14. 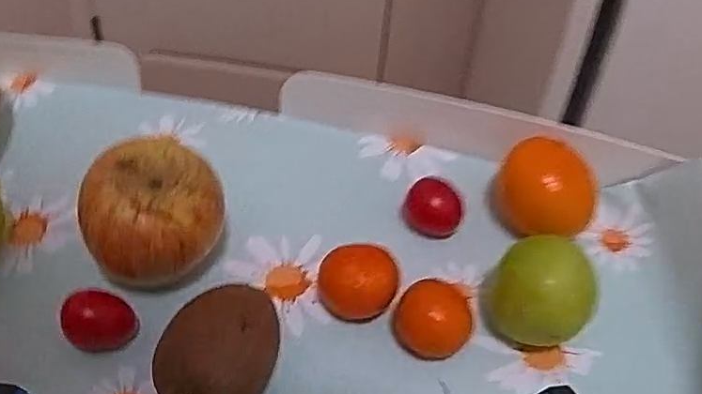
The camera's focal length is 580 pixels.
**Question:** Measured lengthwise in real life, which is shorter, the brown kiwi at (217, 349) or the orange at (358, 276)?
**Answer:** The orange

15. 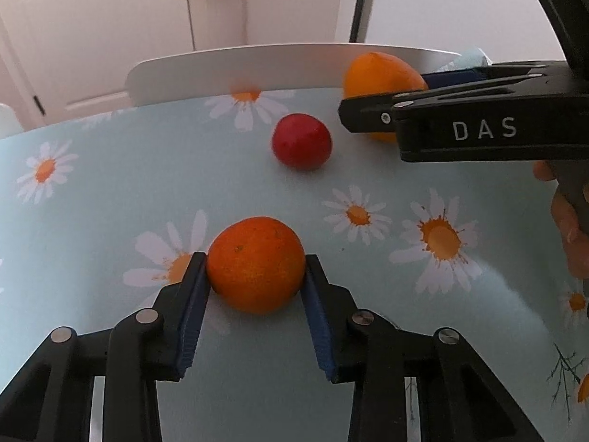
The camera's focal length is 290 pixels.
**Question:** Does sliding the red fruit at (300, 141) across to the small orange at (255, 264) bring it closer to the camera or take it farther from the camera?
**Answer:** Closer

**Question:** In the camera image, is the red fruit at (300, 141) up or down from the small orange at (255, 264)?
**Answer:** Up

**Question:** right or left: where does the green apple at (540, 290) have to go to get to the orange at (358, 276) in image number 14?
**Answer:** Left

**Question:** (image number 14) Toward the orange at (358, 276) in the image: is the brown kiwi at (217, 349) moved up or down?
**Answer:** Up

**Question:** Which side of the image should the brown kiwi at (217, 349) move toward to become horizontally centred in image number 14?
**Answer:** Right

